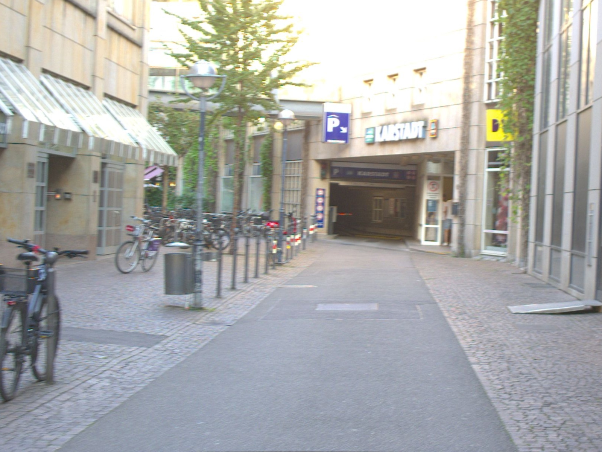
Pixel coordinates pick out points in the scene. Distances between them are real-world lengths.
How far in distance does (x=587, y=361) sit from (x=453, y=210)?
32860mm

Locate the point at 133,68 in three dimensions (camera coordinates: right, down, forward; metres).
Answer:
(-4.15, -3.88, 31.93)

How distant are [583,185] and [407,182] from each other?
31.3 metres

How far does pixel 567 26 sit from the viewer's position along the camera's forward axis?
2571 cm

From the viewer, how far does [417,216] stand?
56.6 metres

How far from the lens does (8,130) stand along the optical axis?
2279cm

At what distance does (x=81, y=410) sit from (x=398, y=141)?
36.3 m

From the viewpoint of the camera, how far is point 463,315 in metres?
18.2

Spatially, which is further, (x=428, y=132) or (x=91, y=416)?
(x=428, y=132)

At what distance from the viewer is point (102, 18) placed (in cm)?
2852

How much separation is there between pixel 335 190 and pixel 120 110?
22.6 meters

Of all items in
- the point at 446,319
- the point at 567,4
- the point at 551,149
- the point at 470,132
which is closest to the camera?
the point at 446,319

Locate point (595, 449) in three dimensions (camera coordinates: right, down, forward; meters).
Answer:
(1.90, 1.43, 8.33)

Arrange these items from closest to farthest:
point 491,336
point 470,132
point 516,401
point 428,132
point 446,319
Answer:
point 516,401
point 491,336
point 446,319
point 470,132
point 428,132

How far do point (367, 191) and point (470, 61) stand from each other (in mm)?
23281

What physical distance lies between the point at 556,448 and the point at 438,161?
37565mm

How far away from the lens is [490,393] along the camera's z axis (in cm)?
1076

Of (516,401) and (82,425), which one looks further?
(516,401)

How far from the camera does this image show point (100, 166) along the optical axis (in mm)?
29060

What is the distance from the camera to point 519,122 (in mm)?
32989

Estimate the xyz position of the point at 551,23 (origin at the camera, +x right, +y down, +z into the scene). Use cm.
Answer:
(559, -449, 2888)

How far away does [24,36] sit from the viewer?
900 inches

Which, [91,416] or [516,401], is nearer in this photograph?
[91,416]
